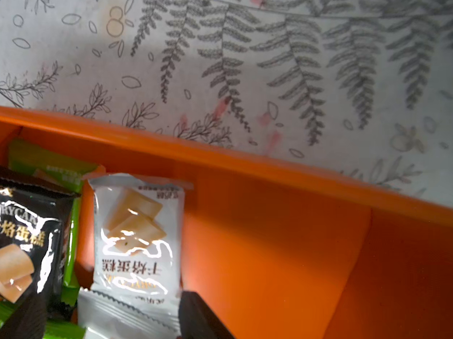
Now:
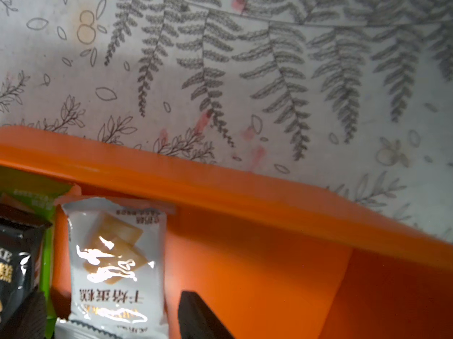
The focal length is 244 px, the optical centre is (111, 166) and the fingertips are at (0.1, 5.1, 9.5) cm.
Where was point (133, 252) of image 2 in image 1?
[153, 225]
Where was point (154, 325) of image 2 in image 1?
[171, 298]
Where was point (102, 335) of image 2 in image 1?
[121, 306]
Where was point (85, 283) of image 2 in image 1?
[108, 254]
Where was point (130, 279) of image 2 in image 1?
[149, 252]
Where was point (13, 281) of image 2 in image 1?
[44, 245]
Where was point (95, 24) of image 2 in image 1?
[123, 18]
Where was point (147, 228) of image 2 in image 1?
[167, 203]
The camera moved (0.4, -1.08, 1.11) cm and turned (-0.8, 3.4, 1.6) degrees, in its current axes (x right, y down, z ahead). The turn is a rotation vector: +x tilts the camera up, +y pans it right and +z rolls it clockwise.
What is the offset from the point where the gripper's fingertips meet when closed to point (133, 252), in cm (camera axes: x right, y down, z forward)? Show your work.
Match in image 1: (153, 225)
Lens distortion: small
With the camera's turn undone = (153, 225) rotated by (0.8, -3.4, -1.6) degrees = (140, 220)
Disparity in y = 220 - 252 = -32 px
Pixels from centre = 220 - 166 = 54 px
Depth = (focal length × move down - pixels from centre × move ahead) / disparity = (244 × (-1.08) - 54 × 1.11) / (-32) = (-263.52 - 59.94) / (-32) = -323.46 / (-32) = 10.1 cm
Right of the camera ≈ 0.9 cm
Down from the camera ≈ 3.3 cm
Offset = (right, down, depth) - fingertips = (0.9, 3.3, 10.1) - (0.1, 5.1, 9.5) = (0.8, -1.8, 0.6) cm
Would the fingertips close on that exact spot? maybe
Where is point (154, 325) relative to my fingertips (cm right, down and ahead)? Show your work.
Match in image 1: (171, 298)
Lens distortion: small
With the camera's turn undone = (171, 298) rotated by (0.8, -3.4, -1.6) degrees = (159, 290)
Disparity in y = 290 - 325 = -35 px
Pixels from centre = 290 - 166 = 124 px
Depth = (focal length × move down - pixels from centre × move ahead) / disparity = (244 × (-1.08) - 124 × 1.11) / (-35) = (-263.52 - 137.64) / (-35) = -401.16 / (-35) = 11.5 cm
Right of the camera ≈ 2.0 cm
Down from the camera ≈ 7.0 cm
Offset = (right, down, depth) - fingertips = (2.0, 7.0, 11.5) - (0.1, 5.1, 9.5) = (1.9, 1.9, 2.0) cm
Would the fingertips close on that exact spot? no
